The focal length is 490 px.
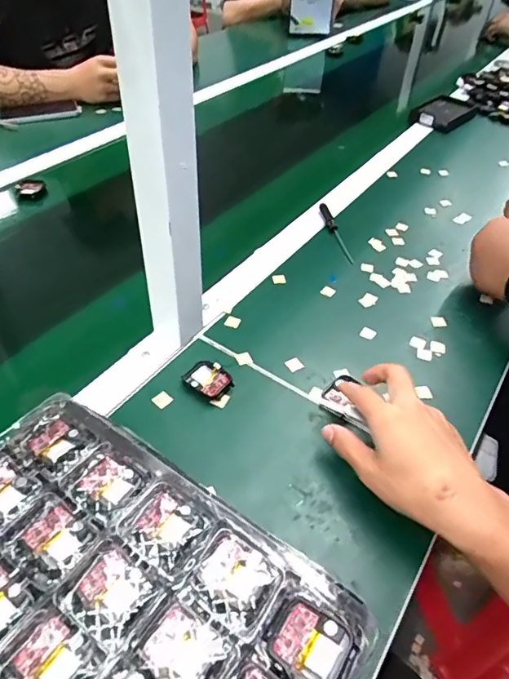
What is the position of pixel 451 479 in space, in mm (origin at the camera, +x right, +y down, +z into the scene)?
(144, 103, 358)

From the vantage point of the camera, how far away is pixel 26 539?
0.327 meters

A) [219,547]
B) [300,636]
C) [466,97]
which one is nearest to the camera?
[300,636]

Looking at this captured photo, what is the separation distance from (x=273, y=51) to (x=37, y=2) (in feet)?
2.775

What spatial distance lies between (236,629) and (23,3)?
1186mm

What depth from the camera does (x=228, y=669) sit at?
0.277m

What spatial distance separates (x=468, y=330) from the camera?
586 mm

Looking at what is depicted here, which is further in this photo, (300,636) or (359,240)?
(359,240)

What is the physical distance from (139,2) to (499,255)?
43.5 cm

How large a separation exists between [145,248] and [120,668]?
0.328 metres

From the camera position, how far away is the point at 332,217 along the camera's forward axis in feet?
2.357

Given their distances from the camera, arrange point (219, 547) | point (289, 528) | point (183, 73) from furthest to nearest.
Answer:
point (289, 528)
point (183, 73)
point (219, 547)

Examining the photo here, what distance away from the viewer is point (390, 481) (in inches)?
14.71

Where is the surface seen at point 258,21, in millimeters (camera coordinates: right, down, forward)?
(15, -1029, 1583)

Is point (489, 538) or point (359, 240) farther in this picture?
point (359, 240)

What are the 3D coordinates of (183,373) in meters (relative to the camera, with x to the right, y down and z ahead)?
(-0.072, 0.035, 0.499)

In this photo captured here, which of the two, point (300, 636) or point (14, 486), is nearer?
point (300, 636)

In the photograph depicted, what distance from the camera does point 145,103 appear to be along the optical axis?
0.355 meters

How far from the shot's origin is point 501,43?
5.001 feet

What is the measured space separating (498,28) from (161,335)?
1.609 metres

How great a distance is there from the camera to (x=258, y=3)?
1519 mm

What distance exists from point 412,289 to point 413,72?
1.857 meters

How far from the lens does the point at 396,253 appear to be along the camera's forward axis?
0.680 m
